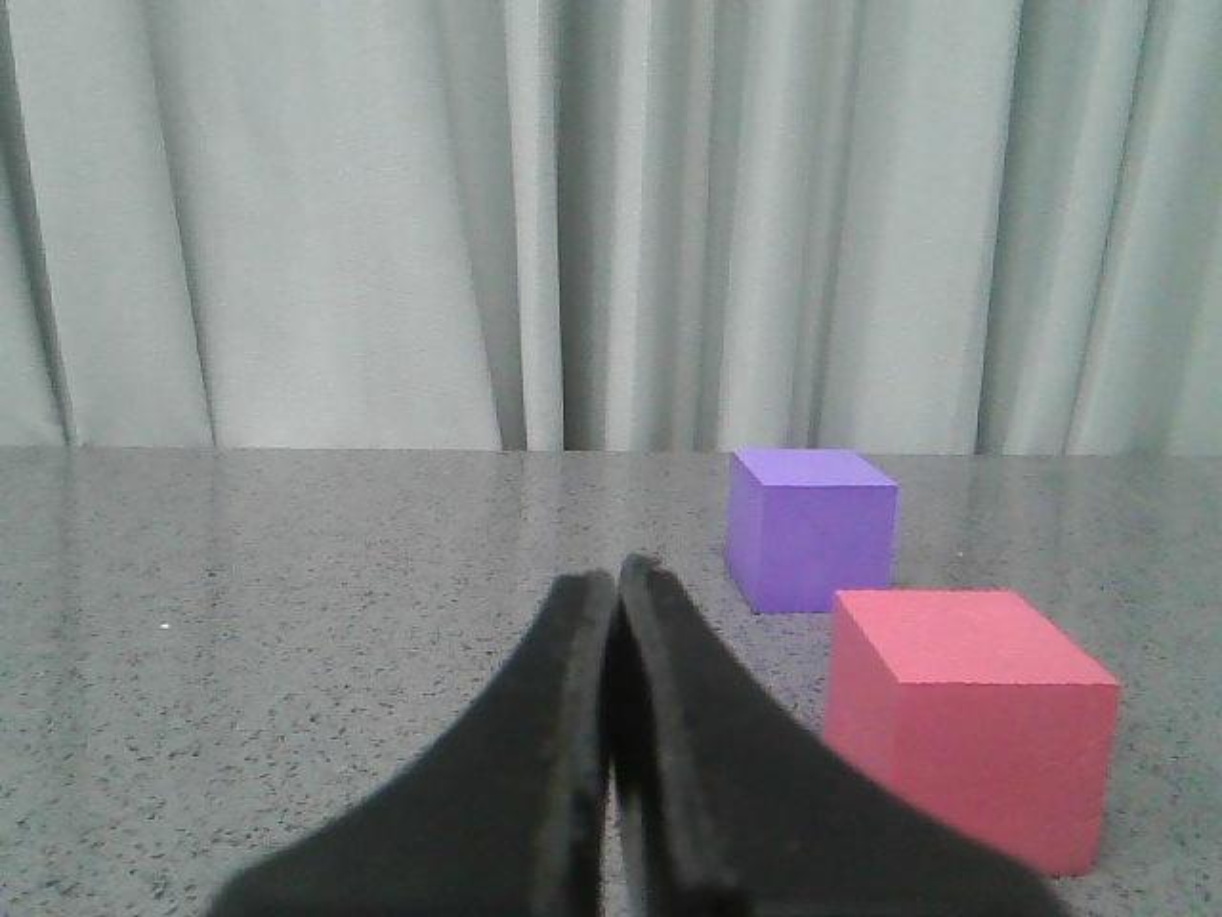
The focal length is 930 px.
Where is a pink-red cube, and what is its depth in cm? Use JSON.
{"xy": [965, 702], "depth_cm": 24.5}
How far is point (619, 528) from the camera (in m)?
0.522
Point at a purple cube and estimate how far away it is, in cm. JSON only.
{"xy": [812, 511], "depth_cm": 40.9}
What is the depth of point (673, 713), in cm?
8.2
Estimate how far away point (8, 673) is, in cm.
35.2
